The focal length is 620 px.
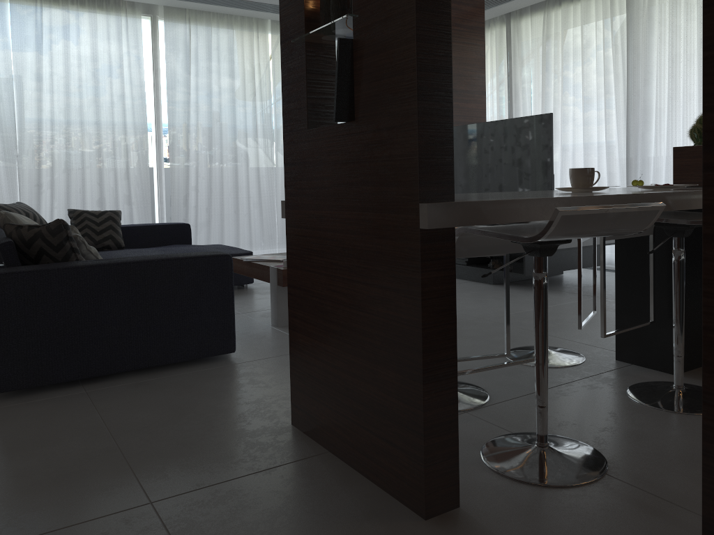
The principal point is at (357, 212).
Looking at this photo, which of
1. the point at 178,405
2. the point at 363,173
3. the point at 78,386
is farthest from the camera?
the point at 78,386

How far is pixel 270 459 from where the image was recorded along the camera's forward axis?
5.98ft

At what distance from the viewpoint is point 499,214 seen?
153 centimetres

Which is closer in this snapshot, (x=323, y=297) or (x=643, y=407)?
(x=323, y=297)

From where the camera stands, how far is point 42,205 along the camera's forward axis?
5442 mm

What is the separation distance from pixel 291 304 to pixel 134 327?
0.97 m

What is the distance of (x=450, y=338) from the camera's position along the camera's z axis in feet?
4.91

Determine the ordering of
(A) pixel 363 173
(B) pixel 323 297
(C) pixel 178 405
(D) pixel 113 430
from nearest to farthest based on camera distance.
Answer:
1. (A) pixel 363 173
2. (B) pixel 323 297
3. (D) pixel 113 430
4. (C) pixel 178 405

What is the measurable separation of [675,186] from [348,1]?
52.3 inches

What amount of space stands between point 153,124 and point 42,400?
4053 millimetres

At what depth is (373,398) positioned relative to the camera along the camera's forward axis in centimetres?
164

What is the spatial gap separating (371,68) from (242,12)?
4.98 metres

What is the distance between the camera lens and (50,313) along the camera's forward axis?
2.47 meters

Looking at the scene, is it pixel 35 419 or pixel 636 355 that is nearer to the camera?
pixel 35 419

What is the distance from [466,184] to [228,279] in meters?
2.87

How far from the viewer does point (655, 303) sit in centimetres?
250

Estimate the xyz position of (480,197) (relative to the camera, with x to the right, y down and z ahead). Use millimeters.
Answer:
(362, -44, 1802)

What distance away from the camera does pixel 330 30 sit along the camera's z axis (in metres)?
1.76

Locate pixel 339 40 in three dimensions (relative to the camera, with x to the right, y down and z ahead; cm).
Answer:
(-5, -46, 164)

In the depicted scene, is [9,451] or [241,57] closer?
[9,451]

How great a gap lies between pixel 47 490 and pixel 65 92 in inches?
180

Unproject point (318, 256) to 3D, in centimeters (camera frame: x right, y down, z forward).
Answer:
(-12, 13, 187)

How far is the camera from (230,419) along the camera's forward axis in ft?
7.03
